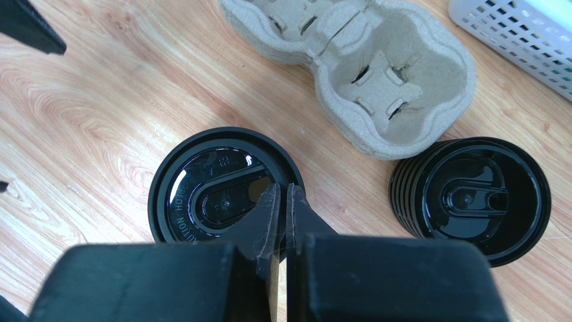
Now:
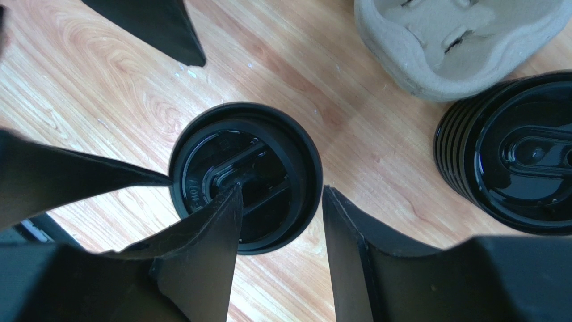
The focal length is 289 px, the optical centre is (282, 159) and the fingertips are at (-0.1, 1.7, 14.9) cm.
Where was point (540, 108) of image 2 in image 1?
[464, 164]
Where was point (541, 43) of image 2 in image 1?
[457, 116]
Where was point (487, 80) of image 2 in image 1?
[424, 144]
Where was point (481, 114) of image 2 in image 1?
[423, 170]
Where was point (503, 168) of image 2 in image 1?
[444, 212]
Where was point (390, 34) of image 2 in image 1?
[346, 110]
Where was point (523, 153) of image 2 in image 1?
[457, 199]
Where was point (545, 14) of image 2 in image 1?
[456, 94]
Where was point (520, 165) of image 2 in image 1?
[456, 209]
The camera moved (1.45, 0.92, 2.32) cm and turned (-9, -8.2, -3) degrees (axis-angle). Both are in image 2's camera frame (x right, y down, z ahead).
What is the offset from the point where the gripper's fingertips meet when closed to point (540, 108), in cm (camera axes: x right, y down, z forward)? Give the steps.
In image 1: (464, 164)
Lens distortion: small
With the camera's turn undone = (464, 164) rotated by (9, 8.2, 3) degrees = (530, 128)
Disparity in y = 128 − 108 = 20 px
Pixels from centre = 128 − 159 = -31 px
Depth = (focal length × move down − pixels from centre × move ahead) ÷ disparity = (289 × 0.92 − (-31) × 2.32) ÷ 20 = (265.88 − (-71.92)) ÷ 20 = 337.8 ÷ 20 = 16.9 cm
Right of the camera ≈ 15.3 cm
Down from the camera ≈ -3.0 cm
Offset = (right, down, depth) − fingertips = (15.3, -3.0, 16.9) − (-0.1, 1.7, 14.9) = (15.4, -4.7, 2.0) cm
Between the fingers? no
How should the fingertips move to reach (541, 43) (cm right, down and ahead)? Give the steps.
In image 1: (457, 116)
Lens distortion: small
With the camera's turn undone = (457, 116) rotated by (9, 8.2, 3) degrees = (531, 72)
Disparity in y = 72 − 43 = 29 px
Pixels from centre = 72 − 159 = -87 px
Depth = (focal length × move down − pixels from centre × move ahead) ÷ disparity = (289 × 0.92 − (-87) × 2.32) ÷ 29 = (265.88 − (-201.84)) ÷ 29 = 467.72 ÷ 29 = 16.1 cm
Right of the camera ≈ 14.6 cm
Down from the camera ≈ -6.5 cm
Offset = (right, down, depth) − fingertips = (14.6, -6.5, 16.1) − (-0.1, 1.7, 14.9) = (14.7, -8.2, 1.2) cm
Between the fingers? no
